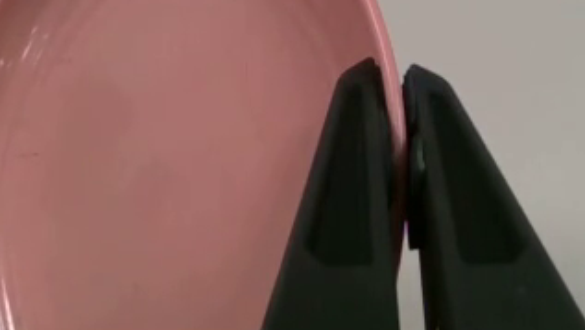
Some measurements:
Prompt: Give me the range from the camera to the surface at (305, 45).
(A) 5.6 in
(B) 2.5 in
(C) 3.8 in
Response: A

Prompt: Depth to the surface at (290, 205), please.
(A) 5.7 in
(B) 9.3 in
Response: A

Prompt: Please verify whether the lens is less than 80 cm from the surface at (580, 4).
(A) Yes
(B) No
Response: A

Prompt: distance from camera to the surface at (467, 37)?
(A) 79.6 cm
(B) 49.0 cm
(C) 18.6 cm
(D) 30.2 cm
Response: B

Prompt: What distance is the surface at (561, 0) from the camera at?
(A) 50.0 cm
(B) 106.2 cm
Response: A

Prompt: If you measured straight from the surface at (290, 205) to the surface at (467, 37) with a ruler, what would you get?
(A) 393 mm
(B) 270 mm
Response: A

